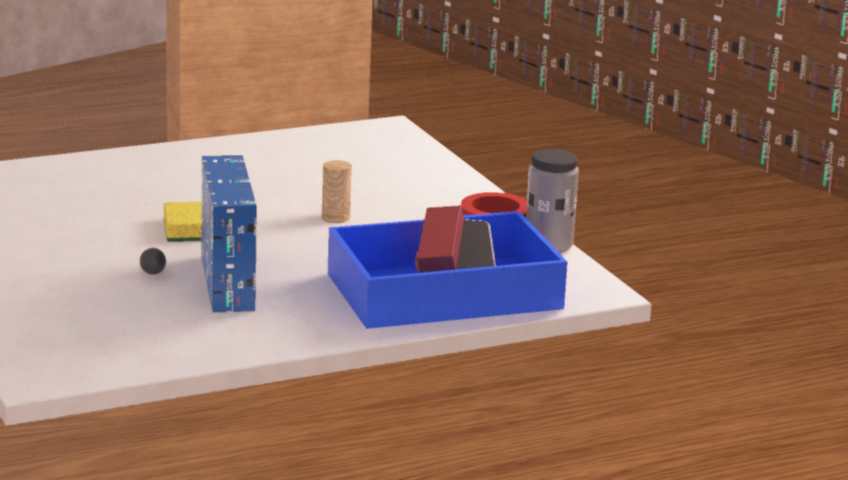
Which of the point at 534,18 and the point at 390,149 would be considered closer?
the point at 390,149

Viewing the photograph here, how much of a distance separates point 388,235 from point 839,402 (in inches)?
83.37

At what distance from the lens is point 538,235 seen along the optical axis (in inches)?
125.57

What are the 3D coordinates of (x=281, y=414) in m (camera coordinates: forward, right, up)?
(4.854, -0.320, -0.392)

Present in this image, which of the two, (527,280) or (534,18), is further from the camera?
(534,18)

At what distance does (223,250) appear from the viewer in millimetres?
3034

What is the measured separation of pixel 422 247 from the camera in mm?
3108

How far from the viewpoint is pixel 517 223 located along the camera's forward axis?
3266 mm

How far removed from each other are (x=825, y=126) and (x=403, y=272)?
3275 millimetres

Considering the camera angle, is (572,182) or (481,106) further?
(481,106)

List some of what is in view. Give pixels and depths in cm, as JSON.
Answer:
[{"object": "box", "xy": [228, 233], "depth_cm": 302.5}, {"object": "sponge", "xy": [182, 221], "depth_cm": 330.3}]

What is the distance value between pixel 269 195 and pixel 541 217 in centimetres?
47.6

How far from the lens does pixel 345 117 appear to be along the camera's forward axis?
5808mm

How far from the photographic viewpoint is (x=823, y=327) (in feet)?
17.78

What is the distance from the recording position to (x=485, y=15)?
716.7cm

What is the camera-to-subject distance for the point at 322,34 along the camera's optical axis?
5.69 metres

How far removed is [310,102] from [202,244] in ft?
8.38

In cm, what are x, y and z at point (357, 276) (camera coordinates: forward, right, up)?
(306.0, -9.4, -5.2)
